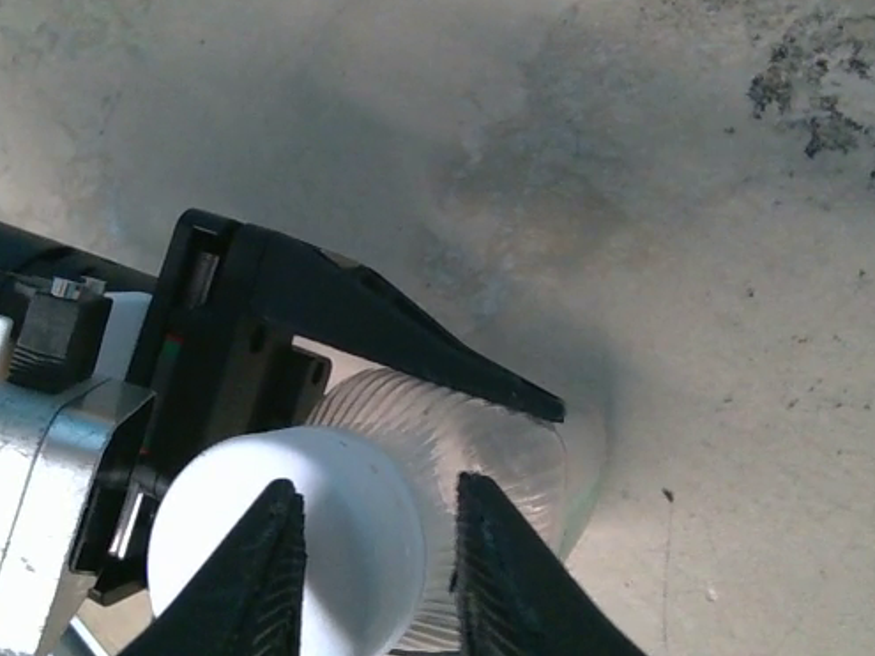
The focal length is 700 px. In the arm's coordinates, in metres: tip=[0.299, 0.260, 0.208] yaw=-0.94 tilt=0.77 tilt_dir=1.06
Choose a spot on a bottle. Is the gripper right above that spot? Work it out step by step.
Bottle: pixel (377, 458)
Going straight down, the gripper lands at: (407, 504)
Error right in the picture ≈ -0.009 m
Error up in the picture ≈ 0.006 m
Picture right, in the arm's axes = (cos(yaw), sin(yaw)) = (cos(-0.94), sin(-0.94)) = (0.590, -0.808)
Picture up, in the arm's axes = (-sin(yaw), cos(yaw)) = (0.808, 0.590)
Move = error right × picture right + error up × picture up = -0.009 × (0.590, -0.808) + 0.006 × (0.808, 0.590) = (0.000, 0.011) m
Goal = tip + move = (0.299, 0.260) + (0.000, 0.011) = (0.299, 0.271) m
Length of the move = √(0.000² + 0.011²) = 0.011 m
Lined up (within 0.02 m)? 0.011 < 0.02, so yes
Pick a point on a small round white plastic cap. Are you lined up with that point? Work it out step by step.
Small round white plastic cap: pixel (365, 577)
Going straight down, the gripper lands at: (407, 504)
Error right in the picture ≈ -0.004 m
Error up in the picture ≈ -0.009 m
Picture right, in the arm's axes = (cos(yaw), sin(yaw)) = (cos(-0.94), sin(-0.94)) = (0.590, -0.808)
Picture up, in the arm's axes = (-sin(yaw), cos(yaw)) = (0.808, 0.590)
Move = error right × picture right + error up × picture up = -0.004 × (0.590, -0.808) + (-0.009) × (0.808, 0.590) = (-0.010, -0.002) m
Goal = tip + move = (0.299, 0.260) + (-0.010, -0.002) = (0.289, 0.258) m
Length of the move = √((-0.010)² + (-0.002)²) = 0.010 m
Lined up (within 0.02 m)? 0.010 < 0.02, so yes
